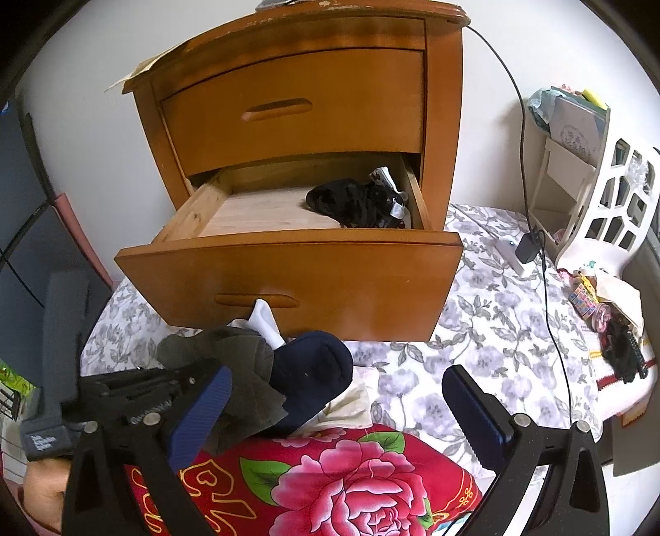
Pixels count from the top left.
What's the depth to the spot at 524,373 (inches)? The depth is 13.2 in.
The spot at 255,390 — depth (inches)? It's roughly 8.1 in from the lens.
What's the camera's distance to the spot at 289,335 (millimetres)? I'd estimate 298 mm.
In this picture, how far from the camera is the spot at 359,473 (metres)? Depth: 0.169 m.
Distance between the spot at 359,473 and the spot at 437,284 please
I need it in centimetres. The distance is about 17.4 cm.
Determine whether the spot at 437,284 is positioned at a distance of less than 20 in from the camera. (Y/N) Y
